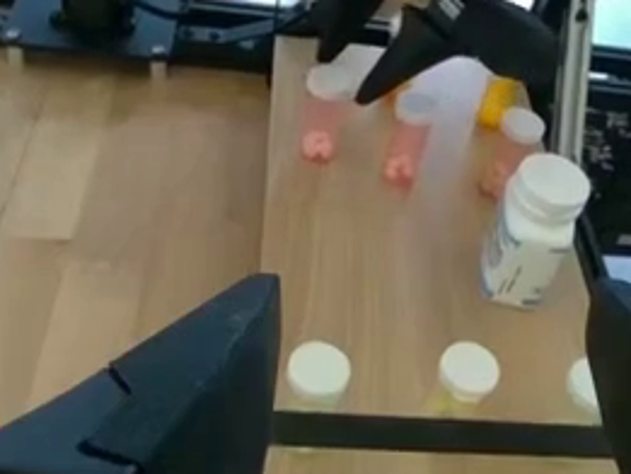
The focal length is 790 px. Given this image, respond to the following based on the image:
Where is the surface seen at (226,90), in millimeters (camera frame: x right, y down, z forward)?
(-70, -117, 621)

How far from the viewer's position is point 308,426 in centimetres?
39.1

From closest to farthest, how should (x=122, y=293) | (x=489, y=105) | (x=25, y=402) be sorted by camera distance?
(x=25, y=402), (x=122, y=293), (x=489, y=105)

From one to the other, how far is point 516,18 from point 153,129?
29.3 centimetres

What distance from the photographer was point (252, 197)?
0.551 m

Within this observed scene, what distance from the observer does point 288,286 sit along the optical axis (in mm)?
450

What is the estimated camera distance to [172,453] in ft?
0.212

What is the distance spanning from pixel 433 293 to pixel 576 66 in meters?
0.244

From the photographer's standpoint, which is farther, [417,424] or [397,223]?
[397,223]

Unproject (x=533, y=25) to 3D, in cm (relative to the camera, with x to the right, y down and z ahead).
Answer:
(11.3, -11.0, 39.2)

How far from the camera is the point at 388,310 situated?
445mm

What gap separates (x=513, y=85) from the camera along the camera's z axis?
0.546m

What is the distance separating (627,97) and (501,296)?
315 mm

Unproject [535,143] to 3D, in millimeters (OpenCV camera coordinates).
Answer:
(137, -58, 475)

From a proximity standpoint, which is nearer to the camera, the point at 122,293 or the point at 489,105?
the point at 122,293

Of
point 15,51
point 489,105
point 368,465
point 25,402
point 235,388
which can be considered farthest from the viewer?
point 15,51

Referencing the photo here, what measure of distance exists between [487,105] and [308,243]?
0.600 ft

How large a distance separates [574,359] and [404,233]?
0.124 metres

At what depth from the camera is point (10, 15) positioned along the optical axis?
0.595m

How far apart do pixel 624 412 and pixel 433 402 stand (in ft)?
1.066

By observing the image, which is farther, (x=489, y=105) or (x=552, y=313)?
(x=489, y=105)

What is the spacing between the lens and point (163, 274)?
501 millimetres

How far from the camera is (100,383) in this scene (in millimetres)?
74
